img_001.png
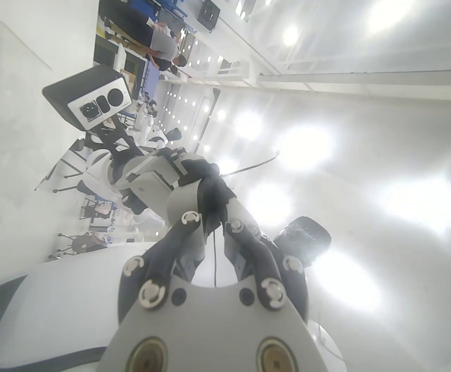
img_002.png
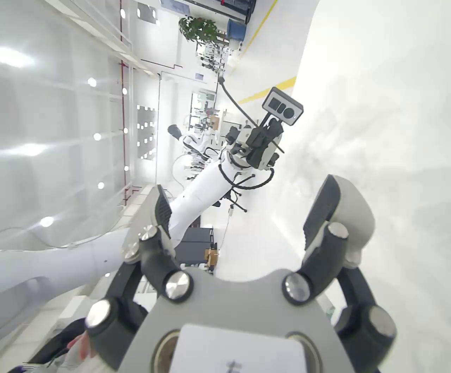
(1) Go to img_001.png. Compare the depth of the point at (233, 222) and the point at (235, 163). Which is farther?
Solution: the point at (235, 163)
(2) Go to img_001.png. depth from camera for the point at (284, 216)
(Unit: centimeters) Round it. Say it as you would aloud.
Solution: four hundred twenty-two centimetres
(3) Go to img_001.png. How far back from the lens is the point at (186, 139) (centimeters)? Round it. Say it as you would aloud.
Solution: six hundred forty-eight centimetres
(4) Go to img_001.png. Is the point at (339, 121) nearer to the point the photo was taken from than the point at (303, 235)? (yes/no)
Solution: no
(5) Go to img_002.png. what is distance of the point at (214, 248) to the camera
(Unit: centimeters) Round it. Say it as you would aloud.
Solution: four hundred eighty-seven centimetres
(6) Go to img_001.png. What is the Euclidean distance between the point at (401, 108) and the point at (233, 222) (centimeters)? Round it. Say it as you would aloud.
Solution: four hundred eighty-one centimetres
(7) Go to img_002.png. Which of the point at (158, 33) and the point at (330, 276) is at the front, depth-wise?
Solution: the point at (330, 276)
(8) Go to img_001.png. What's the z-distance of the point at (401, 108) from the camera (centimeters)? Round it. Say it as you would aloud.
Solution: three hundred one centimetres
